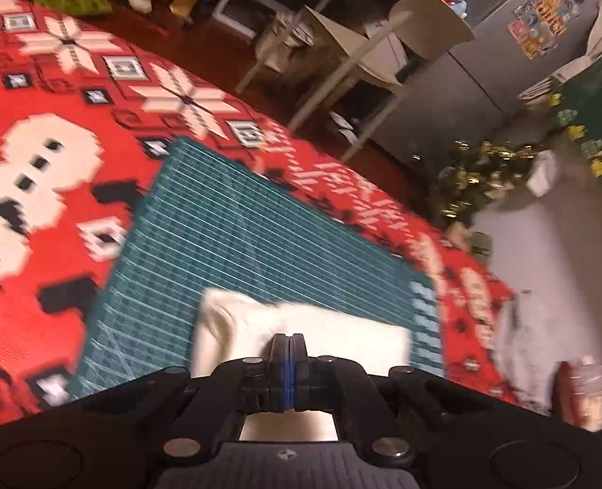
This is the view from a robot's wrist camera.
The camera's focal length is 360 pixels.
is the point at (482, 345) behind the point at (301, 267) depth-wise
A. No B. Yes
Answer:
B.
distance camera the point at (413, 92)
A. 1499 millimeters B. 2358 millimeters
Answer:
A.
Depth reading at the point at (573, 112)?
A. 1043 millimeters B. 128 millimeters C. 518 millimeters D. 258 millimeters
Answer:
A.
Do you think the point at (535, 6) or the point at (513, 310) is closer to the camera?
A. the point at (513, 310) B. the point at (535, 6)
Answer:
A.
If you measured straight from the point at (119, 31) to the point at (482, 345) with a ruler, what would you get?
A. 1502 millimeters B. 2989 millimeters C. 5948 millimeters
Answer:
A.
distance from camera to the point at (119, 31)?
A. 1067 millimeters B. 597 millimeters C. 334 millimeters
Answer:
A.
